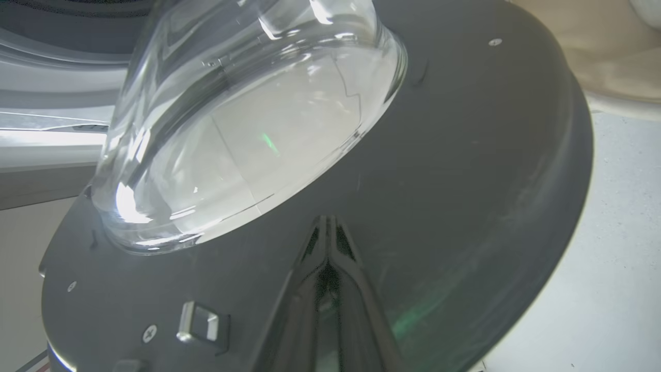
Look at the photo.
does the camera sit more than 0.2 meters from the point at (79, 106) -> yep
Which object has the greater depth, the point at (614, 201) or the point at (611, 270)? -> the point at (611, 270)
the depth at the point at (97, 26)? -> 0.265 meters
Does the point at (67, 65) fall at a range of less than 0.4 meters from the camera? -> yep
